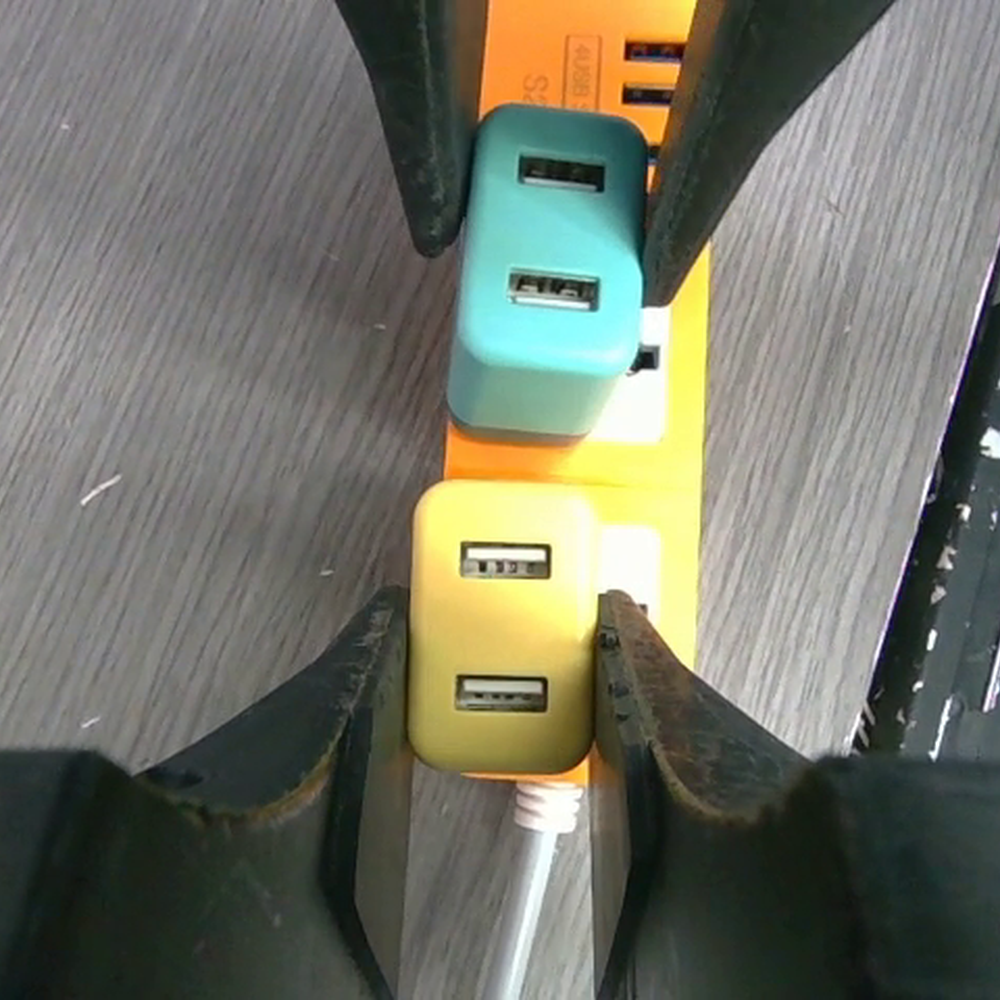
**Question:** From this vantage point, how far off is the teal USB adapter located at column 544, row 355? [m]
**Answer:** 0.123 m

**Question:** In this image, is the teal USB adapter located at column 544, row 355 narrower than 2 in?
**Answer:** yes

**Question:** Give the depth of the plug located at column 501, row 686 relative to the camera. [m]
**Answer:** 0.121 m

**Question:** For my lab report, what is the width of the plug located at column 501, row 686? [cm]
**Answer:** 2.5 cm

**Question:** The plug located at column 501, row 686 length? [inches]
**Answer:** 1.5 in

